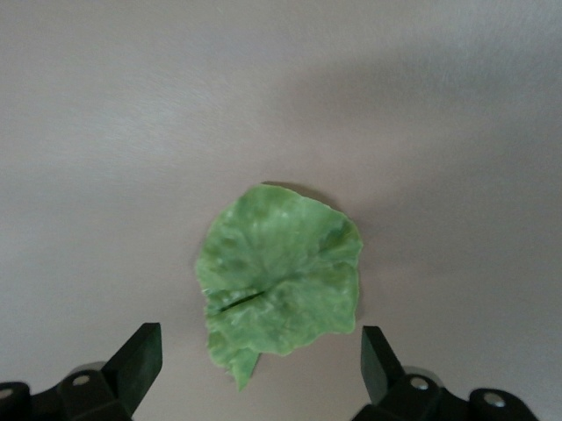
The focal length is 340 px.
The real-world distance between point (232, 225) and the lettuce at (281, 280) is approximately 45 millimetres.
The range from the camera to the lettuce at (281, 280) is 209 millimetres.
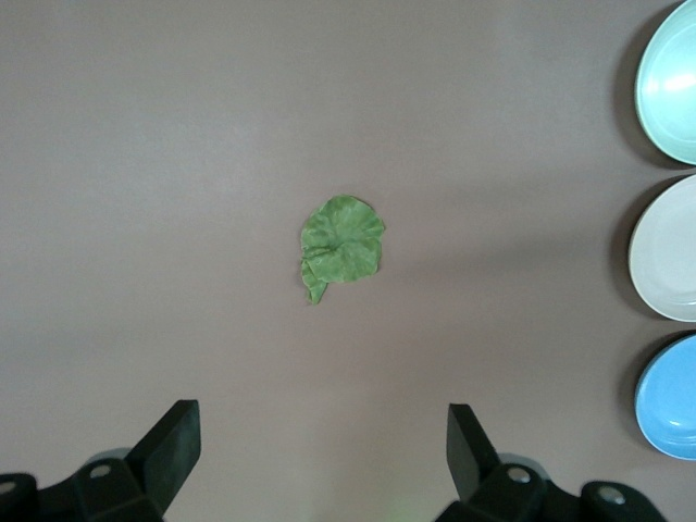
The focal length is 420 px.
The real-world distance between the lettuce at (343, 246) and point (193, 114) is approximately 244 millimetres.
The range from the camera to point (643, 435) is 617 millimetres.
